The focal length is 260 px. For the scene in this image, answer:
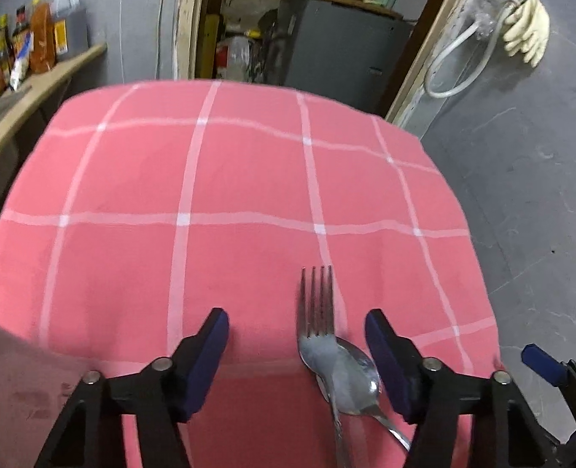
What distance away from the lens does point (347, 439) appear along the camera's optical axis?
119 mm

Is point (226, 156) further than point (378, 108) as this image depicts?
No

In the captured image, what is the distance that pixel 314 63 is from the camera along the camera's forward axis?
910 millimetres

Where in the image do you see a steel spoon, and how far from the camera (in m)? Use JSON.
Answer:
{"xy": [354, 379], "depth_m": 0.138}

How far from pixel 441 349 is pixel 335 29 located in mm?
1094

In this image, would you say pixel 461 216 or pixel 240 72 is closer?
pixel 461 216

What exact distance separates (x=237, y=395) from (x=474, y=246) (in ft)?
2.444

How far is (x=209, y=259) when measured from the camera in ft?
0.543

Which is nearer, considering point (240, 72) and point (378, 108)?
point (378, 108)

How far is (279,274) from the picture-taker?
173 millimetres

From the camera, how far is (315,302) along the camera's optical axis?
0.163 m

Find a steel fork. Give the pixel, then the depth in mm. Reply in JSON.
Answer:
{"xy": [317, 303], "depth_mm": 164}

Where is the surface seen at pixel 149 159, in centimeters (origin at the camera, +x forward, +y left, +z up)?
(18.7, 11.5, 6.3)

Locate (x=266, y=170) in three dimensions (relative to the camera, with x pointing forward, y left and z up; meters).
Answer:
(0.215, 0.019, 0.054)

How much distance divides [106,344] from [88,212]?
10.0cm

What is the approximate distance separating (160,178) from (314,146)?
5.94 inches

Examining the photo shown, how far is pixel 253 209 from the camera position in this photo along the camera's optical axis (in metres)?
0.193

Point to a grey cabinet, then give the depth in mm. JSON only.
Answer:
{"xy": [343, 50], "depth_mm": 863}

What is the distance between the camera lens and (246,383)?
5.12 inches

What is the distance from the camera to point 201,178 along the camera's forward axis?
19.1 centimetres

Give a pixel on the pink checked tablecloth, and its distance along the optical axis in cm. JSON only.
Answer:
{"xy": [225, 173], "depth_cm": 20.0}
